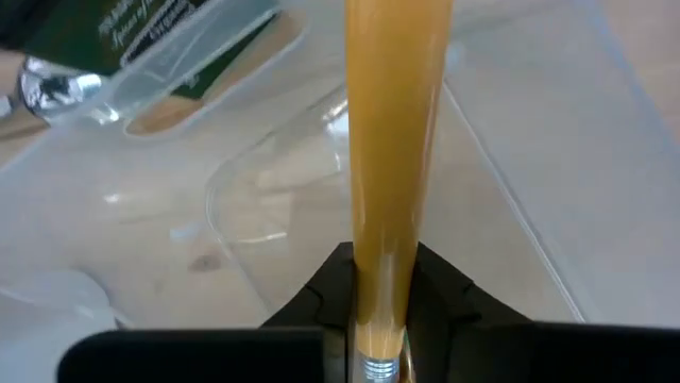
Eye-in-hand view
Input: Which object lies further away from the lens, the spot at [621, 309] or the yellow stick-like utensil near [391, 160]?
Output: The more distant is the spot at [621, 309].
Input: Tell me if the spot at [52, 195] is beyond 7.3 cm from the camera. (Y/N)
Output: Y
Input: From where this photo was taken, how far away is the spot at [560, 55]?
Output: The spot at [560, 55] sits about 0.131 m away.
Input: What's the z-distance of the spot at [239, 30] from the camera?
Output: Roughly 0.143 m.
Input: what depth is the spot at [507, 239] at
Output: The depth is 0.142 m.
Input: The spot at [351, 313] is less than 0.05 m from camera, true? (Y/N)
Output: N
